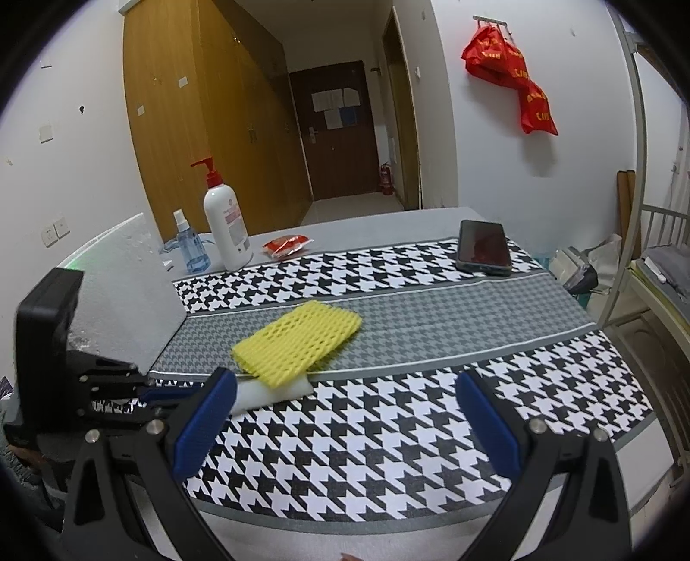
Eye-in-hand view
Could you tell me how far apart the spot at pixel (216, 396) and the spot at pixel (246, 122) really are? Roughly is fine.
=> approximately 215 cm
So how far away from us is the spot at pixel (216, 396) in this picture? Roughly is fine.
=> approximately 9 cm
Is the spot at pixel (397, 468) nearer to the camera than the spot at pixel (253, 192), or the other way round?
=> the spot at pixel (397, 468)
What's the distance to the spot at pixel (487, 282) from the camera position? Roughly is fine.
=> approximately 29 cm
Is the distance from the camera to the spot at pixel (246, 122) greater than the distance to the spot at pixel (537, 167)? (yes/no)
=> yes
Please tell me the depth of the spot at pixel (364, 449) as seen from the camera. Roughly is fine.
=> approximately 16 cm
